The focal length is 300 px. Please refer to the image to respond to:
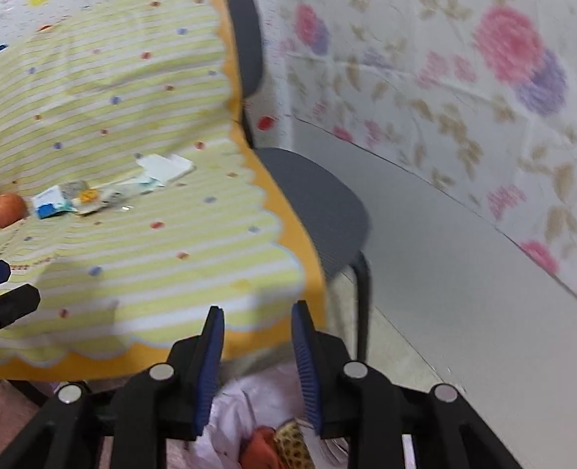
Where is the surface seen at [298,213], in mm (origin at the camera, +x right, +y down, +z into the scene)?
(11, -23, 337)

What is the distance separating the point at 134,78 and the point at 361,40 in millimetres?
431

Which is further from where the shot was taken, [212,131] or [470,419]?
[212,131]

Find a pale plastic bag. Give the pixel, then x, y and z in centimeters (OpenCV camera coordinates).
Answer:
(246, 407), at (-5.4, 24.5, 37.9)

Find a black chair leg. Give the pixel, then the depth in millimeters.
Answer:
(365, 304), 351 millimeters

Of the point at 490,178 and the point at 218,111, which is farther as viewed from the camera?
the point at 218,111

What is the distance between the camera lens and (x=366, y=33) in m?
0.481

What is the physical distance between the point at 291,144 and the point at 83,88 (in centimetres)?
62.6

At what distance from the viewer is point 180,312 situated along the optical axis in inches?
9.80

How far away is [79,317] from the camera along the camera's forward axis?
9.18 inches

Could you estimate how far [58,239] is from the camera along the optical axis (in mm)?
319

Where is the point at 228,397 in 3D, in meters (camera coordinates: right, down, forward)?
(-0.075, 0.216, 0.357)

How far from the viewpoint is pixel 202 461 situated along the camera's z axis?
0.927 feet

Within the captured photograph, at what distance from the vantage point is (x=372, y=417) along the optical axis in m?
0.059

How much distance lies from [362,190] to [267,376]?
1.558ft

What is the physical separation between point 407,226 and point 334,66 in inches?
15.04

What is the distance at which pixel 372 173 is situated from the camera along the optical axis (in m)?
0.640

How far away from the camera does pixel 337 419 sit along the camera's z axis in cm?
6.3

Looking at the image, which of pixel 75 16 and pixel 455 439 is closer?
pixel 455 439
